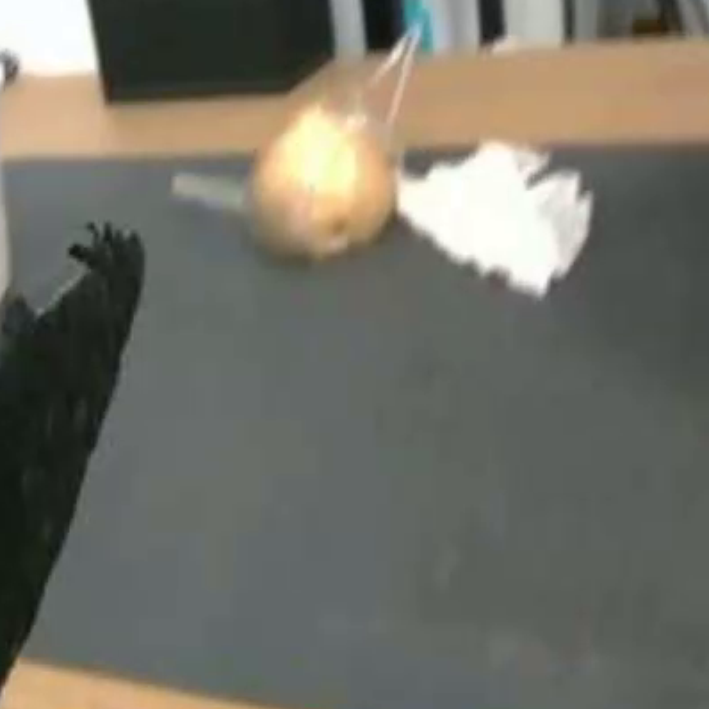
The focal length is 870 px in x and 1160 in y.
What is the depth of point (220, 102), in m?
0.810
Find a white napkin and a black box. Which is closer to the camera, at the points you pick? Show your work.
White napkin: pixel (501, 220), depth ≈ 48.0 cm
Black box: pixel (221, 24), depth ≈ 78.7 cm
Compare the depths: 48.0 < 78.7
Closer: white napkin
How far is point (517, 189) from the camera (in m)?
0.496
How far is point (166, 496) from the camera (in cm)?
35.2
